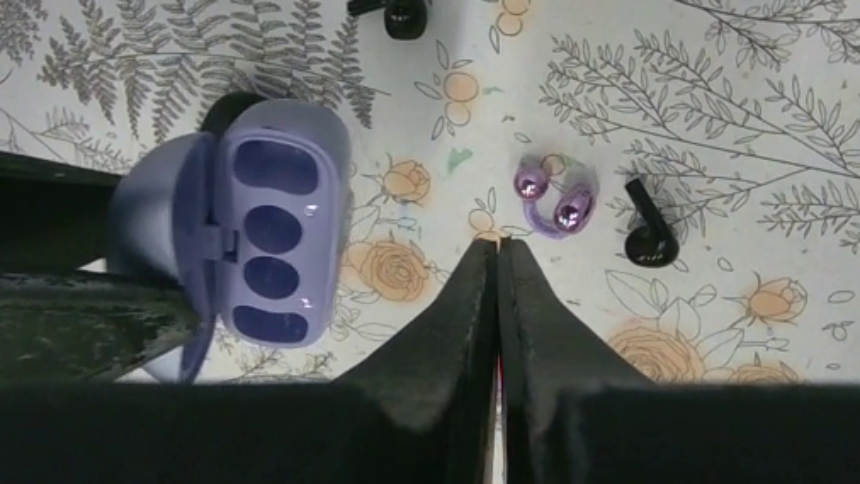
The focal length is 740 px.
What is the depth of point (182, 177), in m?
0.14
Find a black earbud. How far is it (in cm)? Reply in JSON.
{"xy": [403, 4], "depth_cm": 24.9}
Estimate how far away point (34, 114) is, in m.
0.32
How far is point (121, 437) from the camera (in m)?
0.03
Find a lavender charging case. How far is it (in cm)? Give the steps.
Pixel: (228, 204)
Edge pixels: (144, 266), (347, 204)
Span in pixels = √((347 − 144)² + (266 − 204)²) = 212 px
Actual span ≈ 4.2 cm
Distance from the camera = focal length × actual span / span in pixels = 740 × 4.2 / 212 = 14.7 cm
